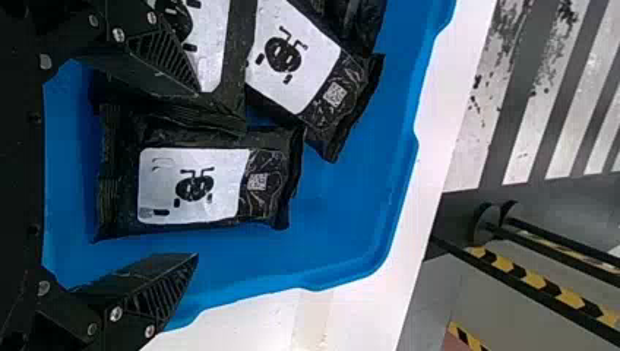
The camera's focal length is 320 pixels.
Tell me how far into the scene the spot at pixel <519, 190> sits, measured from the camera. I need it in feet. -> Around 8.0 feet
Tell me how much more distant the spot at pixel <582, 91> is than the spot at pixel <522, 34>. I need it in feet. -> Around 2.4 feet
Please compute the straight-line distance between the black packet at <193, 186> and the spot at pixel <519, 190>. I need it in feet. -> Around 9.2 feet
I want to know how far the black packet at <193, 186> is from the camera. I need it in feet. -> Around 0.7 feet
